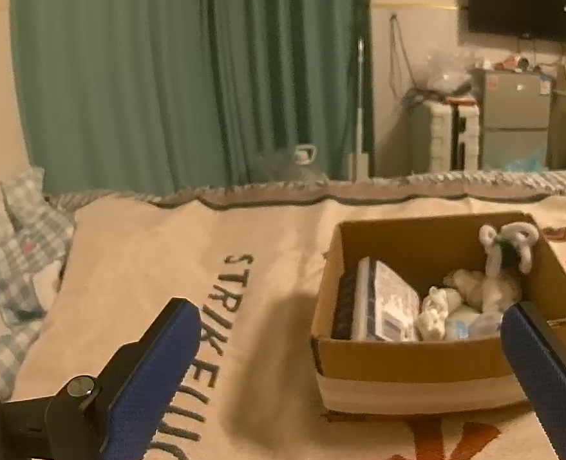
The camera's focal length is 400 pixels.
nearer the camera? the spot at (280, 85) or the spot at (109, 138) spot at (109, 138)
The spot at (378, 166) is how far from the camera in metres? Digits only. 2.27
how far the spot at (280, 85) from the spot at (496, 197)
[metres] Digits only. 1.80
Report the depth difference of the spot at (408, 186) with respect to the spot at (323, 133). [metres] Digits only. -1.61
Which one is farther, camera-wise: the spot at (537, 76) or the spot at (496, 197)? spot at (537, 76)
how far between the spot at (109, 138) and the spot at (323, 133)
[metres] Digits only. 1.39
